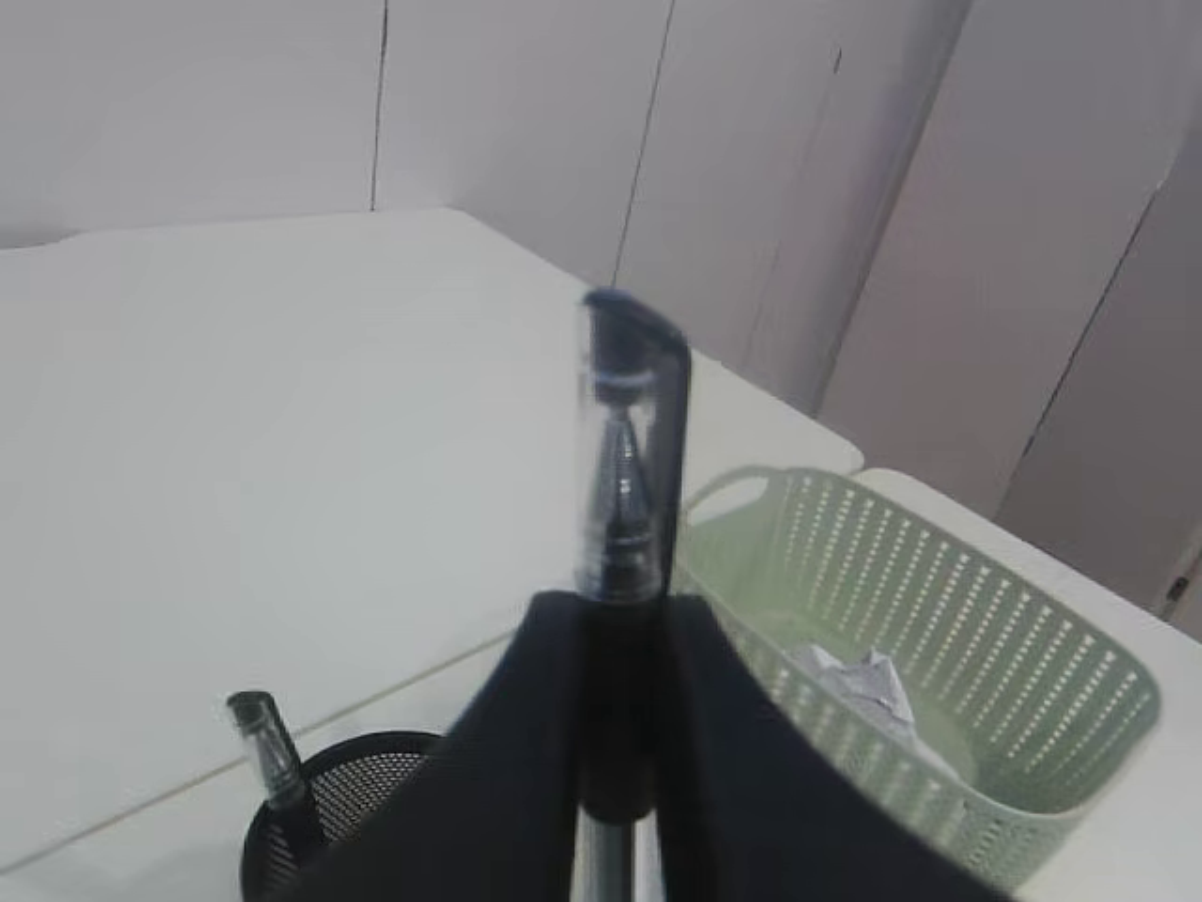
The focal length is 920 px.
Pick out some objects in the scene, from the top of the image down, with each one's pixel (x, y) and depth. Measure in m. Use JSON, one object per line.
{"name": "white crumpled tissue", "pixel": [872, 686], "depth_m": 0.421}
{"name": "light green plastic basket", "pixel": [1037, 709], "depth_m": 0.463}
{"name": "black mesh pen holder", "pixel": [350, 778], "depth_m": 0.298}

